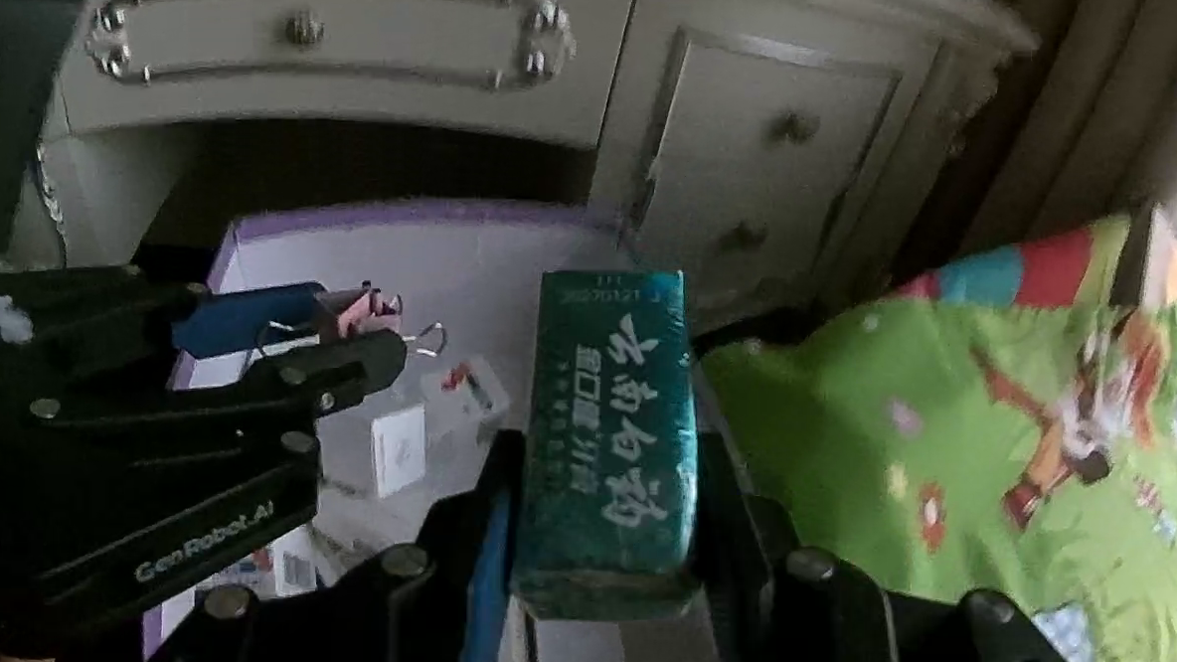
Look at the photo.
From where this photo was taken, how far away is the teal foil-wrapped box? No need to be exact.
~4 inches.

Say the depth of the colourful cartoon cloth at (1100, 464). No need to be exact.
~12 inches.

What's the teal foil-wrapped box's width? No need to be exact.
~1 inch.

